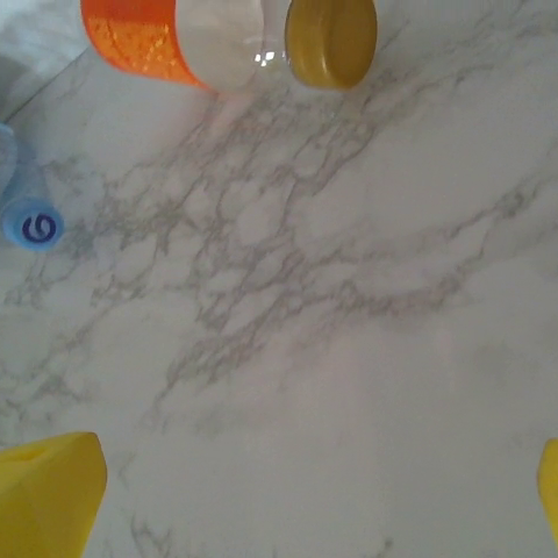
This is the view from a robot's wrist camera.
- How close are the fingertips to the bottle at 217,45, distance-wise?
- 192 mm.
- In gripper-forward terms, how far away is the blue cap from the tips?
- 196 mm.
- How far left or right should I steer the arm to line up with the blue cap?
- Left 178 mm.
